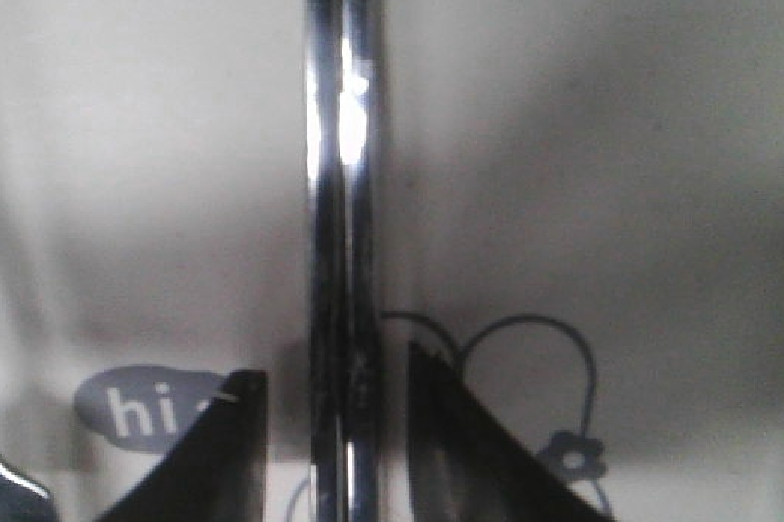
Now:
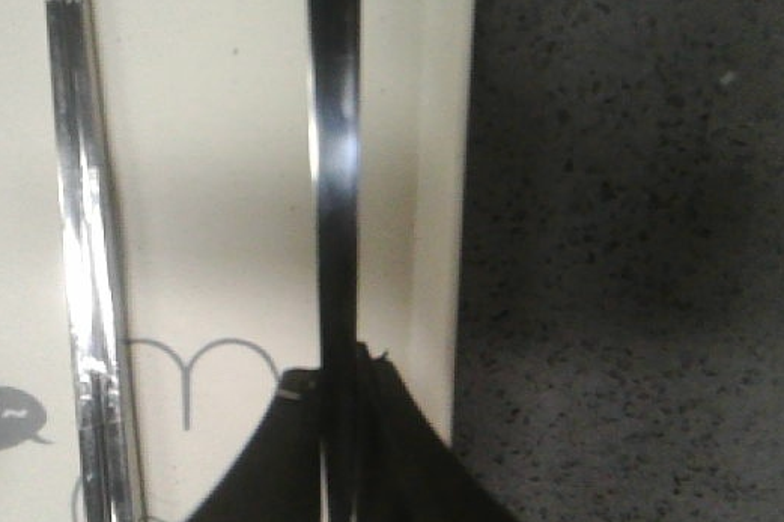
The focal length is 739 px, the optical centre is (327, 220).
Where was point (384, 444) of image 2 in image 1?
on the gripper
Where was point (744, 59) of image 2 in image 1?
out of view
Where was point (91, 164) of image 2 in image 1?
[347, 52]
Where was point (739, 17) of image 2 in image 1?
out of view
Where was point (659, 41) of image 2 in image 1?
out of view
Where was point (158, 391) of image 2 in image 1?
hidden
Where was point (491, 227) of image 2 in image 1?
out of view
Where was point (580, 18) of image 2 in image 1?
out of view
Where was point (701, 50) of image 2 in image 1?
out of view
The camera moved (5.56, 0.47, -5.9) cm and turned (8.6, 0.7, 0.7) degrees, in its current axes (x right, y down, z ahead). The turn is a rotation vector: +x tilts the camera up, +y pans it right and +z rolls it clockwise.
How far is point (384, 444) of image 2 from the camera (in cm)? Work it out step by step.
In image 1: it moves with the camera, so can't triangulate
Depth ≈ 8.9 cm
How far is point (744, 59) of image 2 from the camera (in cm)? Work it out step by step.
In image 1: out of view, so can't triangulate
Depth ≈ 16.6 cm
